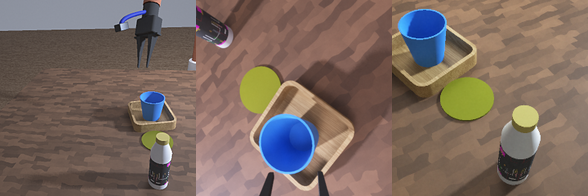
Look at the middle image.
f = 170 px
side shift to align with the cup	2.5 centimeters left
the bottle L/R of the gripper	left
the bottle camera depth	29.9 centimeters
forward distance from fingertips along the gripper's pointing direction to the cup	15.8 centimeters
Fingers up or down in cam image for the bottle	up
